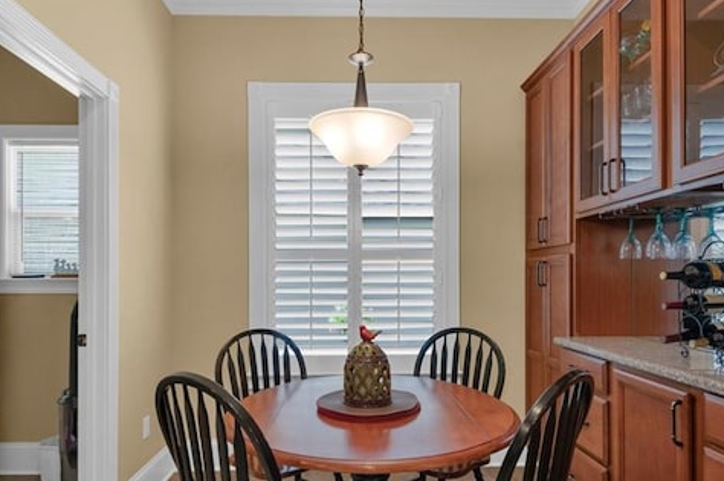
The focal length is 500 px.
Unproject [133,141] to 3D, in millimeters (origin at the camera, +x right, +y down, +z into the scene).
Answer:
(-1225, -527, 2715)

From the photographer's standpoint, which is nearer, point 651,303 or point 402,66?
point 651,303

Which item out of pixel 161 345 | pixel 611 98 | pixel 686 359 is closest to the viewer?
pixel 686 359

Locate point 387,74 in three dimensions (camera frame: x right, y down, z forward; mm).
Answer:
(163, -1079, 3351)

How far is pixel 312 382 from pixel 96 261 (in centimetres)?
116

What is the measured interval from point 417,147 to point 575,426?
2.23m

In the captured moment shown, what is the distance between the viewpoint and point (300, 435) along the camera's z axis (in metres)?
1.50

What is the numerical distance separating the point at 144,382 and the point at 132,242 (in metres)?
0.80

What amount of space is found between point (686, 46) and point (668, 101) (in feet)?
0.65

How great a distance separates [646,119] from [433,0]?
68.1 inches

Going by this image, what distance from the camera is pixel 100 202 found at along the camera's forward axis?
2.36 metres

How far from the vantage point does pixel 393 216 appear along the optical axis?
327cm

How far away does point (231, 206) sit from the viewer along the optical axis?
3.28 metres

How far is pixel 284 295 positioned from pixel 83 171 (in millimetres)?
1365

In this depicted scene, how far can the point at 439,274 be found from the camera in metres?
3.26

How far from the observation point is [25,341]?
3.12 meters

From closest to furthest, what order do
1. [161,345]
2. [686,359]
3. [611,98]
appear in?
[686,359] → [611,98] → [161,345]

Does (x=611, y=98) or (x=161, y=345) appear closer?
(x=611, y=98)

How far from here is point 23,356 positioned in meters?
3.12

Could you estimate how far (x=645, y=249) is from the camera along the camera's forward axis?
2.52 m

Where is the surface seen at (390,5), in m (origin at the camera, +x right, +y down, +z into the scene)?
(0.18, -1.50, 3.32)

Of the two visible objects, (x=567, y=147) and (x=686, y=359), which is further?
(x=567, y=147)

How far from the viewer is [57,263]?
128 inches
